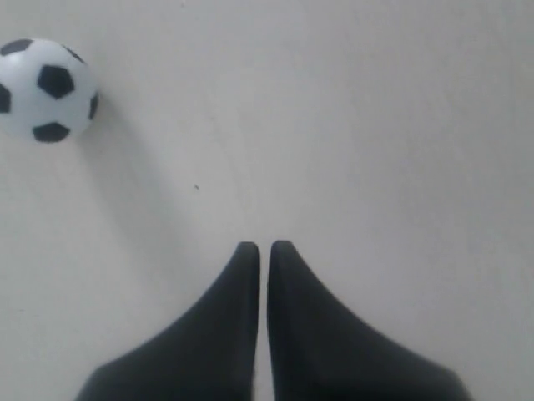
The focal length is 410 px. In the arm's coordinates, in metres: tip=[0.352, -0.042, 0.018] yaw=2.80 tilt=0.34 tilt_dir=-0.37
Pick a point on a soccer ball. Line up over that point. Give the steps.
Soccer ball: at (48, 95)
Spot straight below the gripper: (300, 240)
Gap right in the picture ≈ -0.073 m
Gap up in the picture ≈ 0.051 m
Picture right, in the arm's axes = (cos(yaw), sin(yaw)) = (cos(2.80), sin(2.80)) = (-0.942, 0.335)
Picture up, in the arm's axes = (-sin(yaw), cos(yaw)) = (-0.335, -0.942)
Move = gap right × picture right + gap up × picture up = -0.073 × (-0.942, 0.335) + 0.051 × (-0.335, -0.942) = (0.052, -0.072) m
Goal = tip + move = (0.352, -0.042) + (0.052, -0.072) = (0.404, -0.114) m
Length of the move = √(0.052² + (-0.072)²) = 0.089 m
Lined up before the move (within 0.02 m)? 0.089 ≥ 0.02, so no
